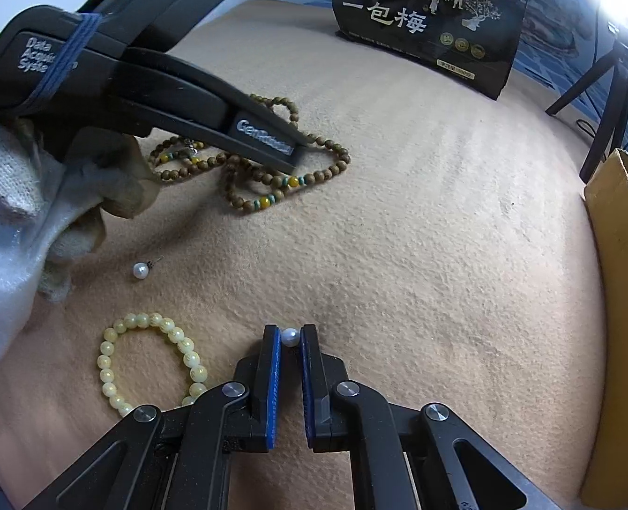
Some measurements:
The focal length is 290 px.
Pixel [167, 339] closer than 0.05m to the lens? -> no
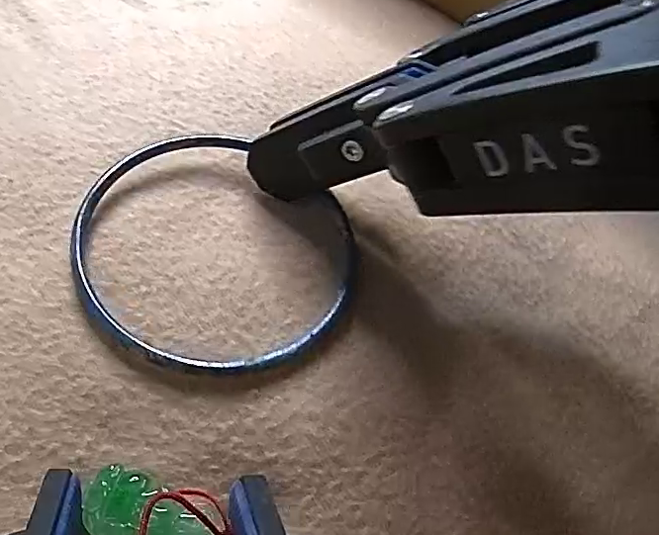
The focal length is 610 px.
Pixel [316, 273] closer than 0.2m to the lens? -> yes
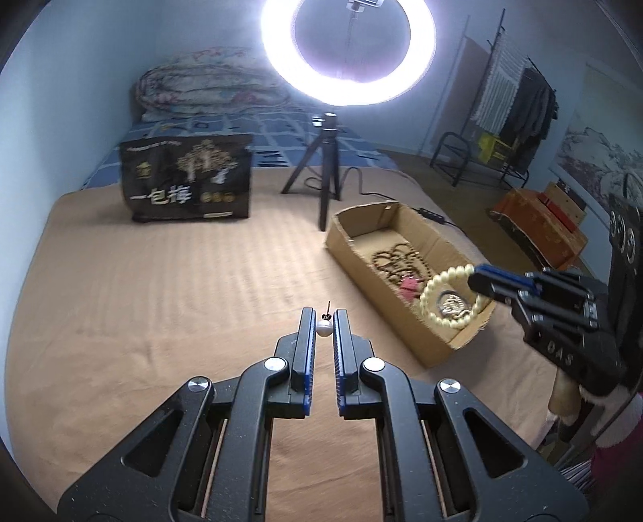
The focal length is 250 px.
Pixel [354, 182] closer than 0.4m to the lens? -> no
